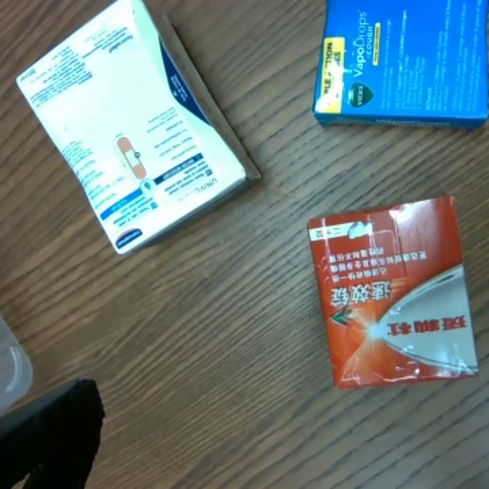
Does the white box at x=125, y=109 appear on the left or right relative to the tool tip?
left
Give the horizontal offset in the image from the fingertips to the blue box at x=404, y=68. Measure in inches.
right: 1.8in
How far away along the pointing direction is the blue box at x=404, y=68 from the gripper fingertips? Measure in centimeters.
about 14.8cm
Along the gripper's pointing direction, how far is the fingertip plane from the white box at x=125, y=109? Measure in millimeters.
about 156mm
